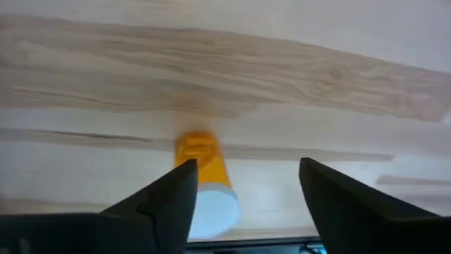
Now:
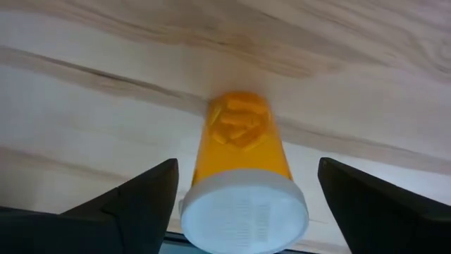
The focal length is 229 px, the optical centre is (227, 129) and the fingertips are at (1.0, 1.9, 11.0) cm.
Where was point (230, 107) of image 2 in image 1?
[189, 144]
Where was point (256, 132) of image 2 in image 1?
[209, 157]
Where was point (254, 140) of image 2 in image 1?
[209, 162]
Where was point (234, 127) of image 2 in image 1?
[194, 155]
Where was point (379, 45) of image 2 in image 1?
[275, 92]
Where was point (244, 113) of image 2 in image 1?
[199, 146]
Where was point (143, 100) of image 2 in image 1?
[127, 148]
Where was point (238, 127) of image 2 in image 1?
[197, 155]
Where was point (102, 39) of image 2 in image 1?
[97, 115]
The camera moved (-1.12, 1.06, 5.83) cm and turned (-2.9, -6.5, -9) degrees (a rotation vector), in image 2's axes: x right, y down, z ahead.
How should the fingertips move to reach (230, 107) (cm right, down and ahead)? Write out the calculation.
Same point in image 1: (189, 144)
Lens distortion: small
Corrected for the turn = (189, 144) rotated by (2.9, 6.5, 9) degrees = (214, 128)
Shift in y = 128 - 107 = 21 px
Pixels from centre = 128 - 129 = -1 px
Depth = (focal length × move down - pixels from centre × move ahead) / shift = (229 × 1.06 - (-1) × 5.83) / 21 = (242.74 - (-5.83)) / 21 = 248.57 / 21 = 11.8 cm
Right of the camera = (x - centre x) × depth / focal length = (230 - 227) × 11.8 / 229 = 0.2 cm
Down from the camera = (y - centre y) × depth / focal length = (107 - 129) × 11.8 / 229 = -1.1 cm
Offset = (right, down, depth) - fingertips = (0.2, -1.1, 11.8) - (1.0, 1.9, 11.0) = (-0.8, -3.0, 0.8) cm
Between the fingers? no
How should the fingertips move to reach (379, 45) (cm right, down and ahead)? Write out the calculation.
Same point in image 1: (275, 92)
Lens distortion: small
Corrected for the turn = (275, 92) rotated by (2.9, 6.5, 9) degrees = (310, 89)
Shift in x = 310 - 379 = -69 px
Pixels from centre = 310 - 227 = 83 px
Depth = (focal length × move right - pixels from centre × move ahead) / shift = (229 × (-1.12) - 83 × 5.83) / (-69) = (-256.48 - 483.89) / (-69) = -740.37 / (-69) = 10.7 cm
Right of the camera = (x - centre x) × depth / focal length = (379 - 227) × 10.7 / 229 = 7.1 cm
Down from the camera = (y - centre y) × depth / focal length = (45 - 129) × 10.7 / 229 = -3.9 cm
Offset = (right, down, depth) - fingertips = (7.1, -3.9, 10.7) - (1.0, 1.9, 11.0) = (6.1, -5.8, -0.3) cm
Between the fingers? no
